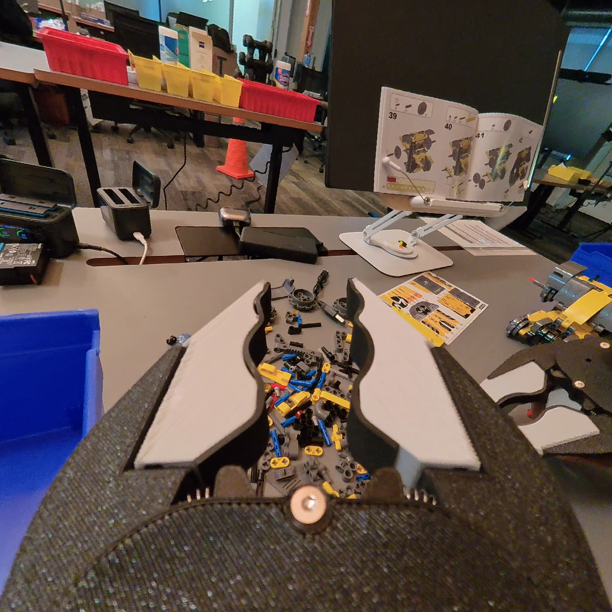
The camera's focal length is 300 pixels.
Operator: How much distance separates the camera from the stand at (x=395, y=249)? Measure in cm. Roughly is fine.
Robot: 61
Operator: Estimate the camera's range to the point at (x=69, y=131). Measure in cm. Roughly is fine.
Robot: 310
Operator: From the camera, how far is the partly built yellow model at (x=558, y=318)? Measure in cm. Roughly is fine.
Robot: 38
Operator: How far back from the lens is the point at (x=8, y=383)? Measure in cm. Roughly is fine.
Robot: 19
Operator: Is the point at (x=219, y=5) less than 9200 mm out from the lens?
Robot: Yes
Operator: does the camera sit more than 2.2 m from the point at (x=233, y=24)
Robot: Yes
